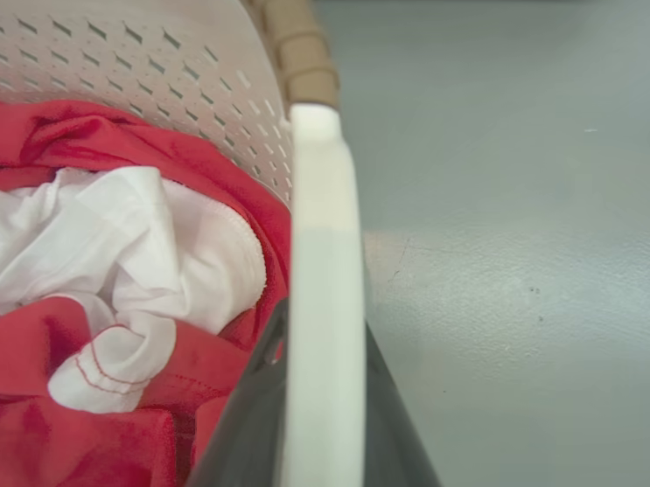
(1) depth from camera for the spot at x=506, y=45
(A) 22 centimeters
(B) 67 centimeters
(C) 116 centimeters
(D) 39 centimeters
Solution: (A) 22 centimeters
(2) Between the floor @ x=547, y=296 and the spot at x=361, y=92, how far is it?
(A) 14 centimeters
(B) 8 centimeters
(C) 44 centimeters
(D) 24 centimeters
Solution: (A) 14 centimeters
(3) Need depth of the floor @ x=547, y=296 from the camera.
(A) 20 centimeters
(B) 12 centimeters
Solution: (A) 20 centimeters
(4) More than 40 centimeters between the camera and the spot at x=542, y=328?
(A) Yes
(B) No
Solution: (B) No
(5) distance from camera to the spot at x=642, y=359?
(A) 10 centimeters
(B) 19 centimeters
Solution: (B) 19 centimeters
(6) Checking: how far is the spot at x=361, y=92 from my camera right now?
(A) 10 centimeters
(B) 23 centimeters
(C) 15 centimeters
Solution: (B) 23 centimeters
